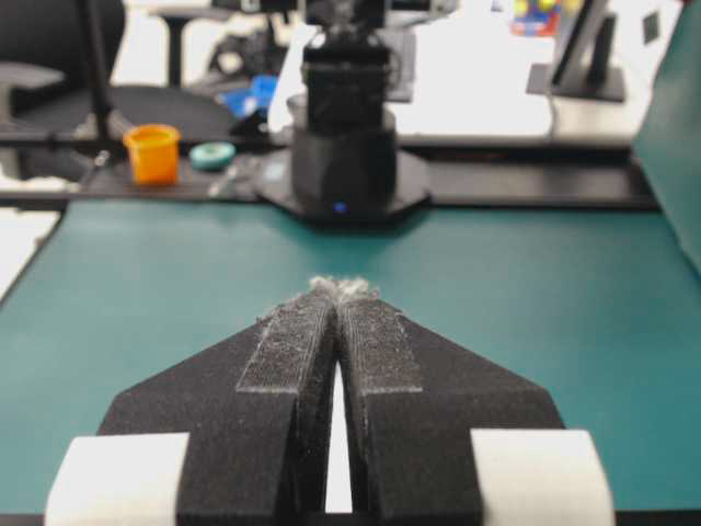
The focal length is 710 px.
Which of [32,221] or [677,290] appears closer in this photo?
[677,290]

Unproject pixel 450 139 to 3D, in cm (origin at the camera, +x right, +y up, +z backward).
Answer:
(14.0, 17.7, -95.0)

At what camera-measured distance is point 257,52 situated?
215.5 centimetres

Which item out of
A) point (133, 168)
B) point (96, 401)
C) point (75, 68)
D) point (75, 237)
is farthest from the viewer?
point (75, 68)

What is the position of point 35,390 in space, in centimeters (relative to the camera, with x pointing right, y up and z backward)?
(-24.7, -9.4, -56.6)

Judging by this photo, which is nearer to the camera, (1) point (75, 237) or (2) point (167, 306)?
(2) point (167, 306)

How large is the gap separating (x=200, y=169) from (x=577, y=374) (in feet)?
1.785

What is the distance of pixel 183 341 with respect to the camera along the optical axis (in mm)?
617

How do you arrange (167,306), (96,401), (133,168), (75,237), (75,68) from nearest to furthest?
1. (96,401)
2. (167,306)
3. (75,237)
4. (133,168)
5. (75,68)

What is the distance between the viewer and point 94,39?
0.914m

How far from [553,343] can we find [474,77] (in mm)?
731

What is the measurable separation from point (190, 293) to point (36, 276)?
0.162 meters

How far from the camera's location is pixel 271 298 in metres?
0.673

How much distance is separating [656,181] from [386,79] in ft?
1.026

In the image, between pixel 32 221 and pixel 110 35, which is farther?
pixel 110 35

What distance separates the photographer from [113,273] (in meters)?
0.714

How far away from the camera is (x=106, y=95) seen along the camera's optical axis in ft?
3.129

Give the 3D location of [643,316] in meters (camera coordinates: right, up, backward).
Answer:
(0.269, -0.039, -0.645)

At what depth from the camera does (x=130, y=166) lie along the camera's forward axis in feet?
3.054

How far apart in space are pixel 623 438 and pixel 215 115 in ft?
3.926

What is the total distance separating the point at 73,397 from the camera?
559mm

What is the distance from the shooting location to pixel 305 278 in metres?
0.703

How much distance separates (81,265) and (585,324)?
49.5 centimetres
